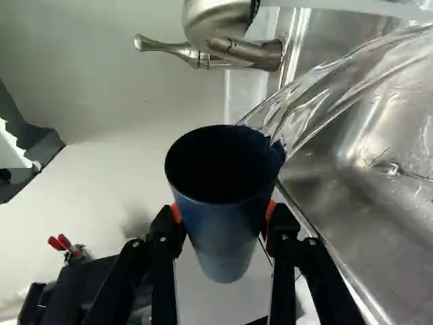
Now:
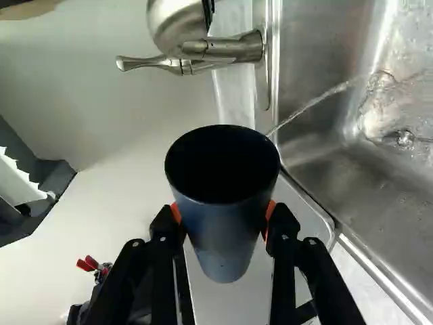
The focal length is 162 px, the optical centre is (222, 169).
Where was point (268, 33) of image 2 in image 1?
[289, 46]
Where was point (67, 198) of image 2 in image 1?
[51, 170]
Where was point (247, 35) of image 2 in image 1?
[269, 43]
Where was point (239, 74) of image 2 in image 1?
[251, 79]
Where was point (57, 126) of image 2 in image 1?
[54, 93]
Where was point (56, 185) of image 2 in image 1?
[42, 155]
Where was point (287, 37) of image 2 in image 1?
[306, 53]
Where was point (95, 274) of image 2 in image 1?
[66, 254]
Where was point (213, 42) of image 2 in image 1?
[237, 43]
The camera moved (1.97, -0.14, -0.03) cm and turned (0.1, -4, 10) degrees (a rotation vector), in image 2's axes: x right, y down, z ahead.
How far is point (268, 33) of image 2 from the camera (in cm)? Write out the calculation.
In image 1: (289, 46)
Lens distortion: small
Corrected for the turn = (289, 46) rotated by (-0.1, 4, -10) degrees = (279, 32)
Shift in x = 279 - 268 = 11 px
Pixels from centre = 279 - 222 = 57 px
Depth = (focal length * move right - pixels from centre * move ahead) / shift = (162 * 1.97 - 57 * (-0.03)) / 11 = (319.14 - (-1.71)) / 11 = 320.85 / 11 = 29.2 cm
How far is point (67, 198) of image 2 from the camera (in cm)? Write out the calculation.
In image 1: (51, 170)
Lens distortion: small
Corrected for the turn = (51, 170) rotated by (-0.1, 4, -10) degrees = (76, 197)
Shift in x = 76 - 67 = 9 px, too small to triangulate
Estimated depth ~ 47.4 cm
